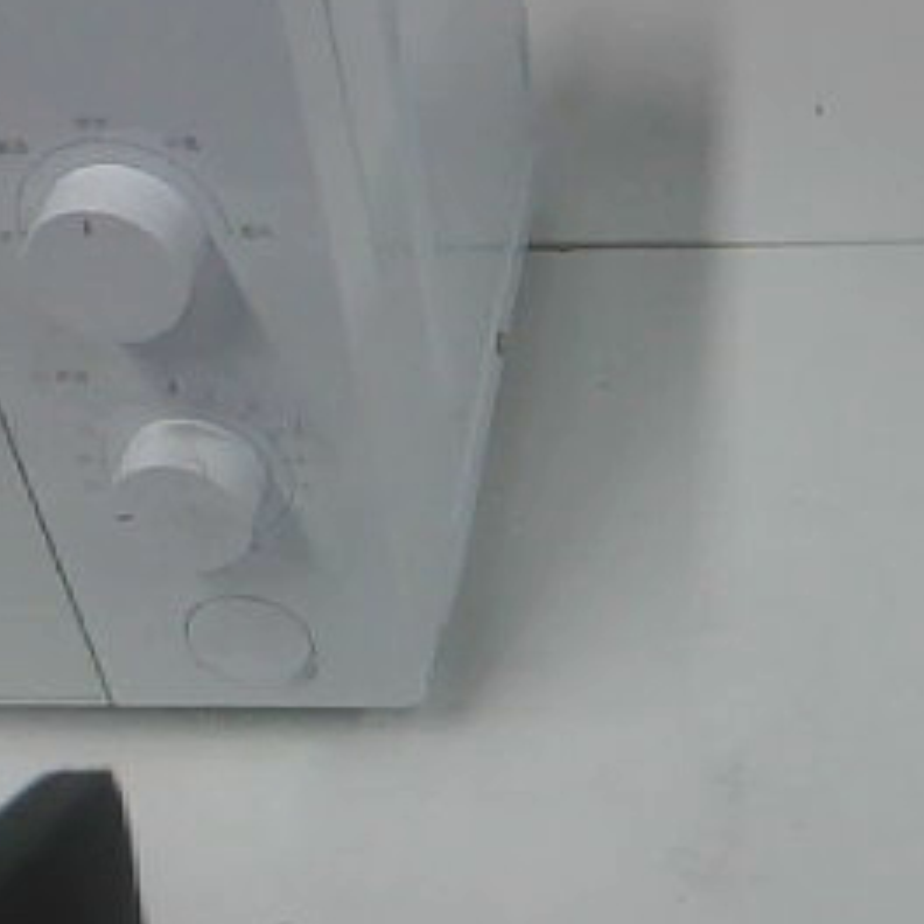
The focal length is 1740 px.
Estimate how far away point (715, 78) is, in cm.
71.1
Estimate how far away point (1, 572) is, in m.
0.44
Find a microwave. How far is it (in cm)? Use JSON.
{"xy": [1, 166], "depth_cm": 35.5}
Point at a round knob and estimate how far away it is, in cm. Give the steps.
Pixel: (117, 239)
Edge pixels: (29, 223), (195, 279)
Size in pixels = sqrt((195 - 29)^2 + (279 - 223)^2) = 175 px
Real size ≈ 3.4 cm
Depth = focal length * real size / size in pixels = 1740 * 3.4 / 175 = 33.8 cm
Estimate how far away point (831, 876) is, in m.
0.45
